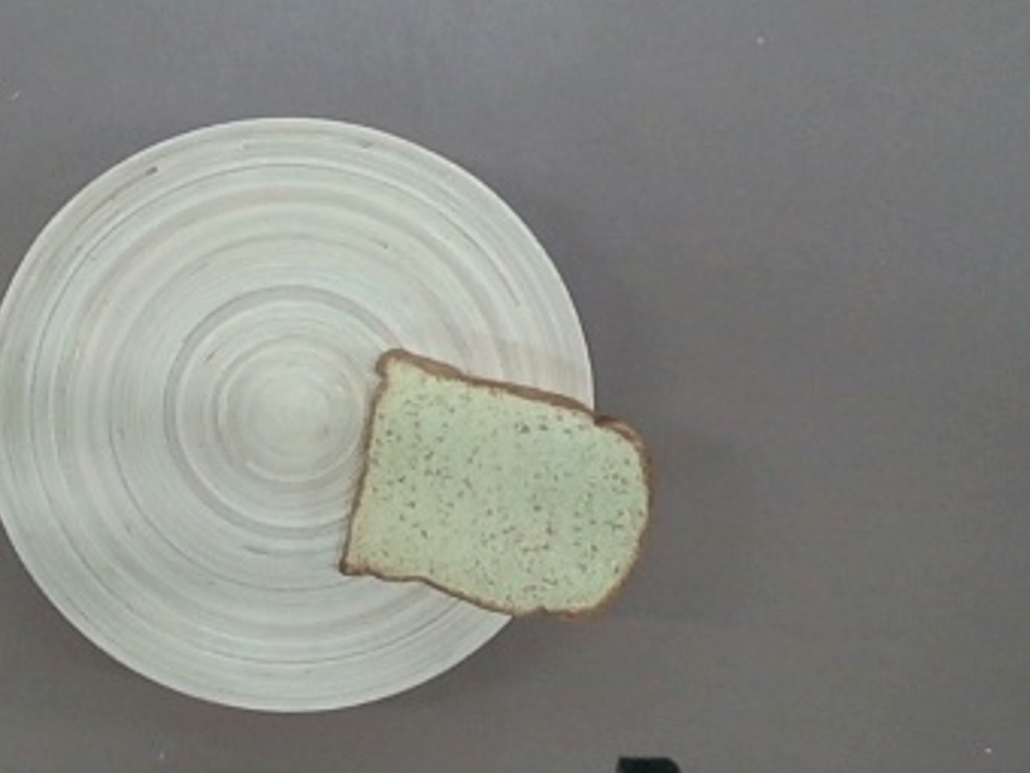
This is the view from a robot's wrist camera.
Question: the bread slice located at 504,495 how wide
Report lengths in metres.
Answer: 0.14 metres, roughly.

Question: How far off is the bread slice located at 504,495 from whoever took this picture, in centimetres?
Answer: Around 57 centimetres.

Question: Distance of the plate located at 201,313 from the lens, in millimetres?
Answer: That's 590 millimetres.

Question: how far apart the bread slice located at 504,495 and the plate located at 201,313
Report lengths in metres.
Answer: Straight line: 0.17 metres.

